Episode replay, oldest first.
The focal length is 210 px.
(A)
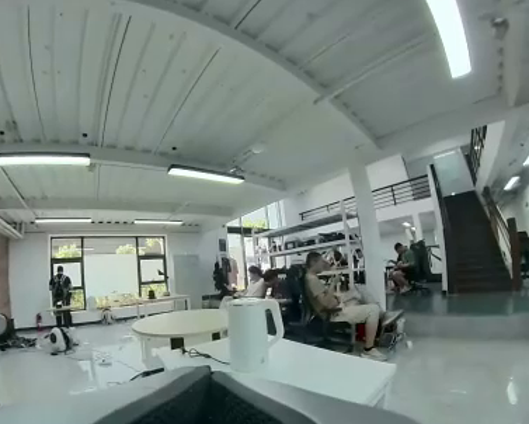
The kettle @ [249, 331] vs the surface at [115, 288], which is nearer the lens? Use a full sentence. The nearer to the camera, of the kettle @ [249, 331] and the surface at [115, 288], is the kettle @ [249, 331].
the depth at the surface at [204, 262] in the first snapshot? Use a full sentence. The depth at the surface at [204, 262] in the first snapshot is 4.00 m.
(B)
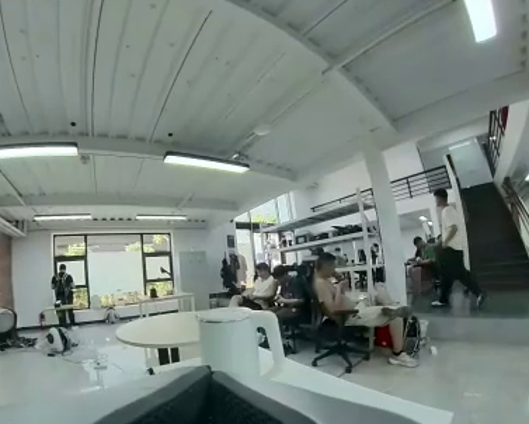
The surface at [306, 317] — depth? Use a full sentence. Seen from the camera, the surface at [306, 317] lies at a depth of 1.99 m.
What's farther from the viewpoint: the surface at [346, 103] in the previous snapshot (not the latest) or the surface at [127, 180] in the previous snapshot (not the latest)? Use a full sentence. Comparing the surface at [127, 180] in the previous snapshot (not the latest) and the surface at [346, 103] in the previous snapshot (not the latest), the more distant object is the surface at [127, 180] in the previous snapshot (not the latest).
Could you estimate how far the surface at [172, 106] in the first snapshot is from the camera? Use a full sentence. The surface at [172, 106] in the first snapshot appears at a camera distance of 1.63 m.
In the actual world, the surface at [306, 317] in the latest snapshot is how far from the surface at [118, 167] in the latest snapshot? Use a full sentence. Going straight from the surface at [306, 317] in the latest snapshot to the surface at [118, 167] in the latest snapshot covers 2.77 m.
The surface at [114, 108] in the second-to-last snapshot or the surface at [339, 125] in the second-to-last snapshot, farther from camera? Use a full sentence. Of the pair the surface at [114, 108] in the second-to-last snapshot and the surface at [339, 125] in the second-to-last snapshot, the one farther out is the surface at [339, 125] in the second-to-last snapshot.
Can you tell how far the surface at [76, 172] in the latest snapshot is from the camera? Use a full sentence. From the lens, the surface at [76, 172] in the latest snapshot is about 2.01 m away.
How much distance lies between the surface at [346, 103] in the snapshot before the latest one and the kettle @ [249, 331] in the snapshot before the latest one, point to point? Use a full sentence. The distance separating the surface at [346, 103] in the snapshot before the latest one and the kettle @ [249, 331] in the snapshot before the latest one is roughly 2.10 m.
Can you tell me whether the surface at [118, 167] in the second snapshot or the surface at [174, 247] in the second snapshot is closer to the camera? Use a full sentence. Between the surface at [118, 167] in the second snapshot and the surface at [174, 247] in the second snapshot, the one that comes first in depth is the surface at [118, 167] in the second snapshot.
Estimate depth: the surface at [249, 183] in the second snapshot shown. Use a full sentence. In camera coordinates, the surface at [249, 183] in the second snapshot shown has a depth of 3.34 m.
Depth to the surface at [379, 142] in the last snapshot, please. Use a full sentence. From where the picture was taken, the surface at [379, 142] in the last snapshot is about 2.38 m away.
